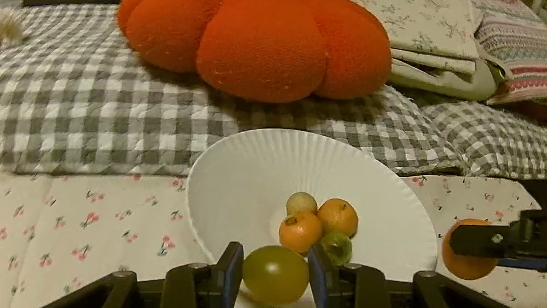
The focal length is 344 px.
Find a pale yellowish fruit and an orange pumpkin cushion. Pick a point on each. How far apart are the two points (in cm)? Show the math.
Pale yellowish fruit: at (301, 204), depth: about 28.3 cm
Orange pumpkin cushion: at (252, 40), depth: about 29.5 cm
Difference across the image: about 15.1 cm
Depth difference = 29.5 - 28.3 = 1.2 cm
Straight-line distance = sqrt(difference across the image^2 + depth difference^2) = sqrt(15.1^2 + 1.2^2) = 15.1 cm
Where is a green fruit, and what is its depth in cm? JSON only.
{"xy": [275, 275], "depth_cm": 14.6}
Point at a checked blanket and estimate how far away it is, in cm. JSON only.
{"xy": [50, 91], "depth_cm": 28.8}
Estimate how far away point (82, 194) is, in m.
0.27
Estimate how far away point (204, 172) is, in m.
0.27
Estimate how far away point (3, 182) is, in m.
0.26
